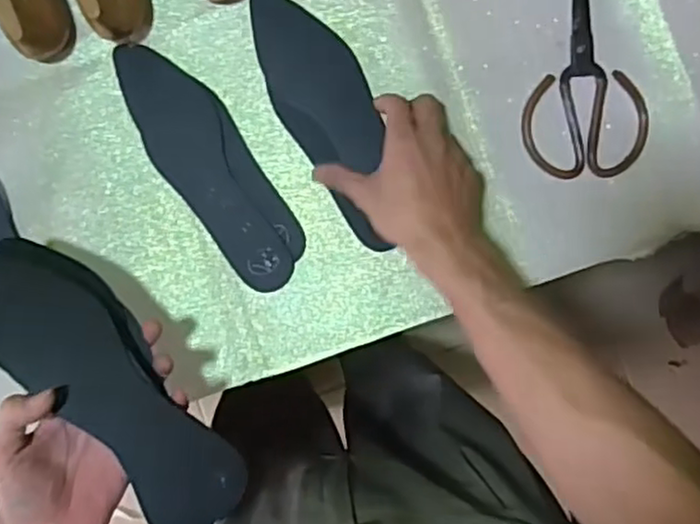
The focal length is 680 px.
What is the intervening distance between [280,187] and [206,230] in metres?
0.080

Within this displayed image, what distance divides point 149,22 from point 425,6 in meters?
0.264

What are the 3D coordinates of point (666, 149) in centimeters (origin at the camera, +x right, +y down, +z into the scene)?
(28.2, -10.5, 62.5)

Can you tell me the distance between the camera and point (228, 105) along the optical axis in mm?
619

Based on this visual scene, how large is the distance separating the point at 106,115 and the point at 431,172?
0.321 meters

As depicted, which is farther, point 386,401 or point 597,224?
point 386,401

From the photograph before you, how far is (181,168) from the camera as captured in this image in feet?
2.034

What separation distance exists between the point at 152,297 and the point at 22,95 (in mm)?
237

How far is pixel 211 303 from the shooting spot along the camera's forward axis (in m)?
0.638

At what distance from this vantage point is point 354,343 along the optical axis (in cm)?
64.4

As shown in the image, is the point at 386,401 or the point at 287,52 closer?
the point at 287,52

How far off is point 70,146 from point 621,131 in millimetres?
515

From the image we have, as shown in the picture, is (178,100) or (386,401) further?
(386,401)

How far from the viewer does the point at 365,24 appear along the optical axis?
2.028 ft

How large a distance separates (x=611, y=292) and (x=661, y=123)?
939 millimetres

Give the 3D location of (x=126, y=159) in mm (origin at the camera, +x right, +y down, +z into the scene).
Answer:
(-216, -100, 626)

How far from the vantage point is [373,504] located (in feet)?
1.863

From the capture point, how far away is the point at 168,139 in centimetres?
62.1

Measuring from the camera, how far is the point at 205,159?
2.032 feet

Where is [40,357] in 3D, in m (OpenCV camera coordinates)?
(-0.242, 0.072, 0.519)

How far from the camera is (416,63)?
617 mm
